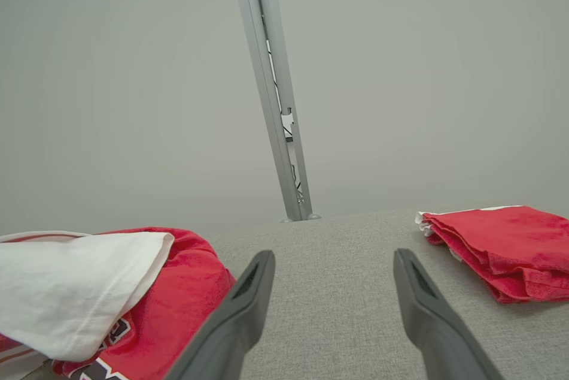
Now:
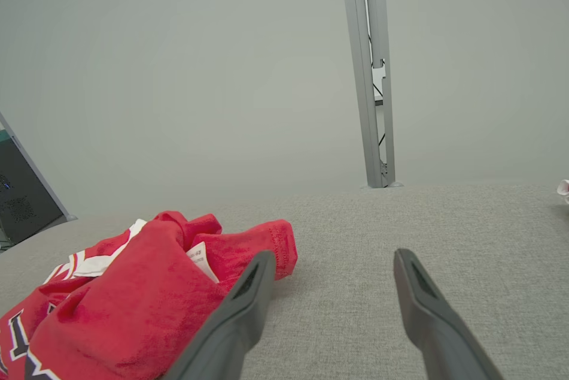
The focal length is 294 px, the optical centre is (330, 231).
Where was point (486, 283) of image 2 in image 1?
[351, 301]
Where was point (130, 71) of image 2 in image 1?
[31, 111]
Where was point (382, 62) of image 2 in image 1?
[289, 110]
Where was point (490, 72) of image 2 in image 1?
[381, 118]
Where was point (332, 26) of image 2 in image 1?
[240, 75]
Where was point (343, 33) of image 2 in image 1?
[251, 82]
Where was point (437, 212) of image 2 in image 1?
[326, 242]
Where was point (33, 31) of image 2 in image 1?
out of view
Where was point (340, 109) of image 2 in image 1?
[254, 149]
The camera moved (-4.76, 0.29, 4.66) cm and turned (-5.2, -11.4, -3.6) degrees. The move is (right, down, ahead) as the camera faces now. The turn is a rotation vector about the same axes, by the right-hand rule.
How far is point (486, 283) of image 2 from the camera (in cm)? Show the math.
Match in image 1: (351, 301)
Lens distortion: small
Without the rotation = (351, 301) rotated by (5.2, 11.4, 3.6) degrees = (407, 278)
Disparity in x = 407 − 486 = -79 px
Pixels from centre = 407 − 330 = 77 px
Depth = (focal length × move right − pixels from centre × move ahead) / disparity = (294 × (-4.76) − 77 × 4.66) / (-79) = (-1399.44 − 358.82) / (-79) = -1758.26 / (-79) = 22.3 cm
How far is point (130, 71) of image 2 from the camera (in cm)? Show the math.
Match in image 1: (31, 111)
Lens distortion: too large to triangulate
Depth ≈ 65.0 cm
